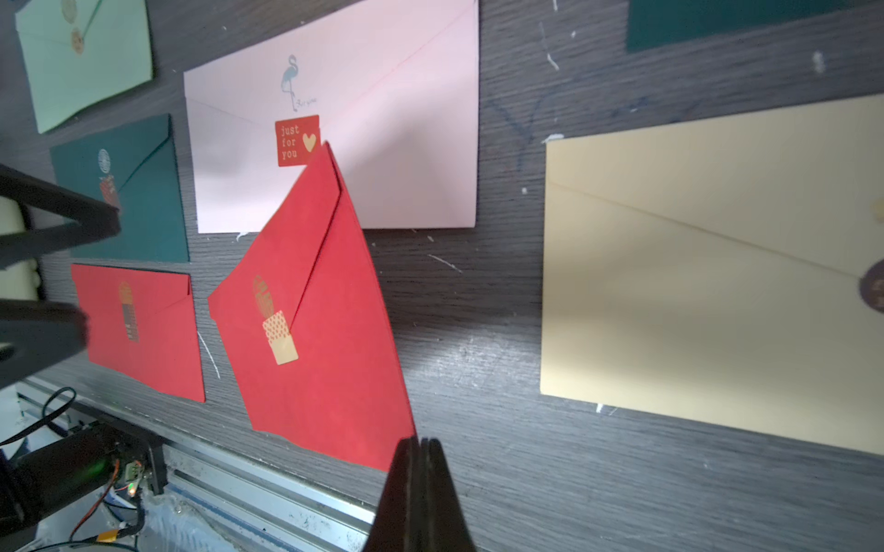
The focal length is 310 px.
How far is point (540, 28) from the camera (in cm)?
13.0
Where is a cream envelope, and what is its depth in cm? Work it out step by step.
Pixel: (708, 286)
Endpoints: (712, 119), (712, 423)
Size in the image = 423 − 119 = 304 px
Real size ≈ 11.0 cm
Depth = focal length × real size / size in the image = 310 × 11.0 / 304 = 11.2 cm
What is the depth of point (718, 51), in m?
0.109
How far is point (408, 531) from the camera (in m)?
0.065
